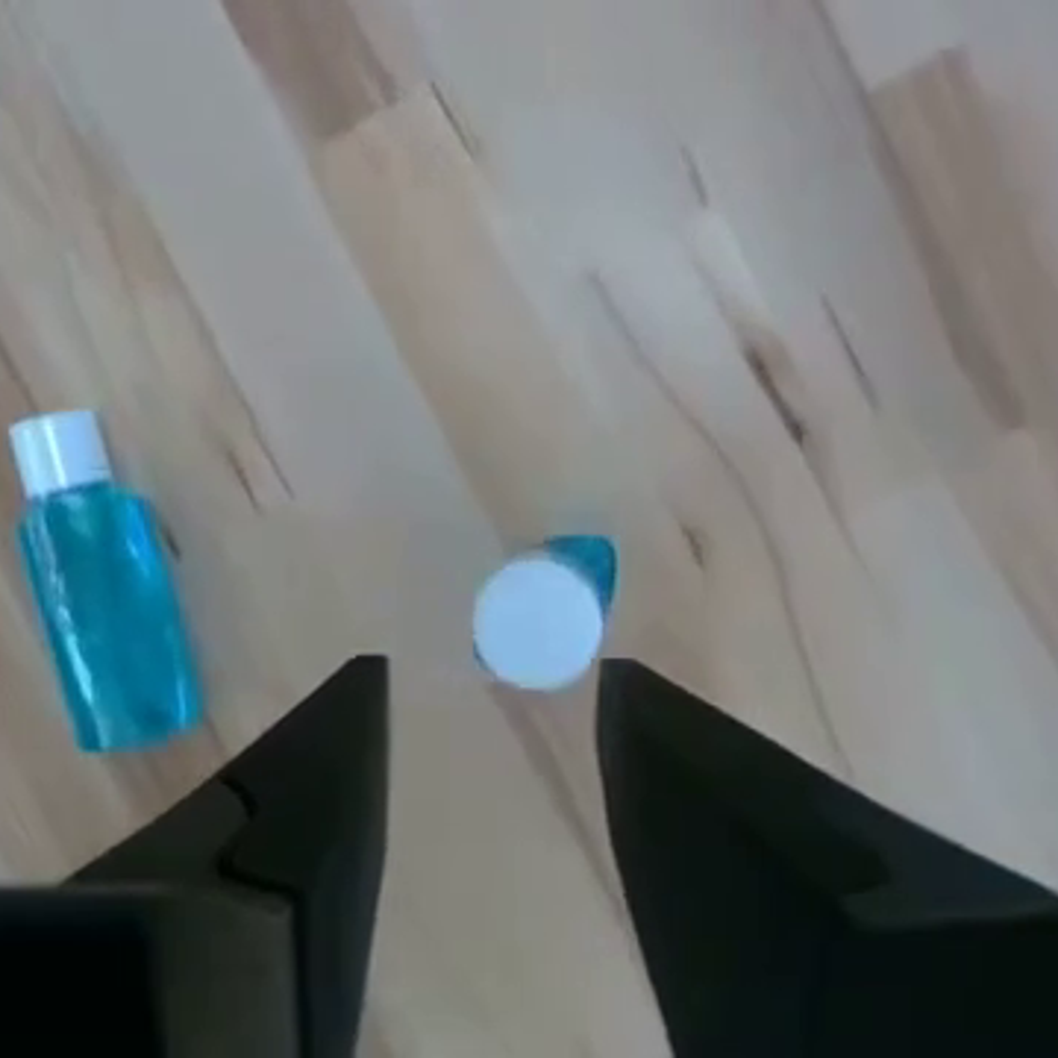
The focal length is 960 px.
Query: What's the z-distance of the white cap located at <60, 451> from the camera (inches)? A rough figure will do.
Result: 10 inches
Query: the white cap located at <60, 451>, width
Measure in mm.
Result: 23 millimetres
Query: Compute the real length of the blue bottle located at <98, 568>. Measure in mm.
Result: 90 millimetres
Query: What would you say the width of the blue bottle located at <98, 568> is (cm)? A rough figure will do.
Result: 4 centimetres
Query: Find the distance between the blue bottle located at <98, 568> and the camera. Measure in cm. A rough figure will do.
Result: 25 centimetres
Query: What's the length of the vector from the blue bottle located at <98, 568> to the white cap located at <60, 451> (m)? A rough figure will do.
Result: 0.03 metres
